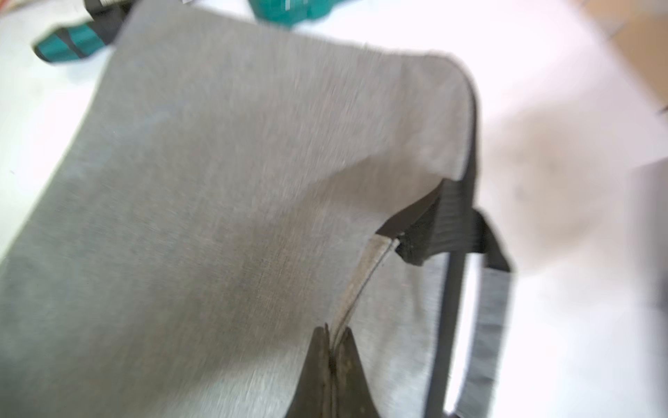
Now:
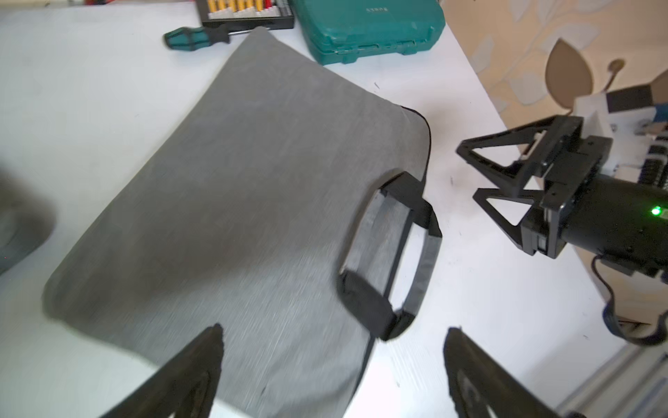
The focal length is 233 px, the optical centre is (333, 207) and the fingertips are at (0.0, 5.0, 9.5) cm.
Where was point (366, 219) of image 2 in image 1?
[364, 292]
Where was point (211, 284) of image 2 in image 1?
out of view
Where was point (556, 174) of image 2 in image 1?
out of view
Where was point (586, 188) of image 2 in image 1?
out of view
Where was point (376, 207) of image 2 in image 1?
[379, 265]
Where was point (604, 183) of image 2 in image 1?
out of view
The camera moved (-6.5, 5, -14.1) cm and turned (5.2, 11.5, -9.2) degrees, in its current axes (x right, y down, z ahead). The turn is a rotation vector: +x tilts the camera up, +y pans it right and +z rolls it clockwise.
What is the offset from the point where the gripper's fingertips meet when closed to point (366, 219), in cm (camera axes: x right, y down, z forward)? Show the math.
Same point in image 1: (364, 292)
Lens distortion: small
Without the rotation = (364, 292) rotated by (-5.2, -11.5, 9.2) degrees = (301, 317)
Disparity in y = 317 - 219 = 98 px
Pixels from centre = 317 - 207 = 110 px
Depth = (focal length * move down - pixels from centre * move ahead) / disparity = (233 * 5 - 110 * (-14.1)) / 98 = (1165 - (-1551)) / 98 = 2716 / 98 = 27.7 cm
Right of the camera = (x - centre x) * depth / focal length = (366 - 333) * 27.7 / 233 = 3.9 cm
Down from the camera = (y - centre y) * depth / focal length = (219 - 207) * 27.7 / 233 = 1.4 cm
Offset = (right, down, depth) - fingertips = (3.9, 1.4, 27.7) - (0.0, 5.0, 9.5) = (3.9, -3.6, 18.2) cm
If I closed now, would that point be between the fingertips? no
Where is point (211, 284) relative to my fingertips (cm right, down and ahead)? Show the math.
Same point in image 1: out of view, so can't triangulate
Estimated depth ~ 23.1 cm
Right of the camera ~ -12.1 cm
Down from the camera ~ 7.1 cm
Offset = (right, down, depth) - fingertips = (-12.1, 7.1, 23.1) - (0.0, 5.0, 9.5) = (-12.1, 2.1, 13.6) cm
If I closed now, would that point be between the fingertips? no
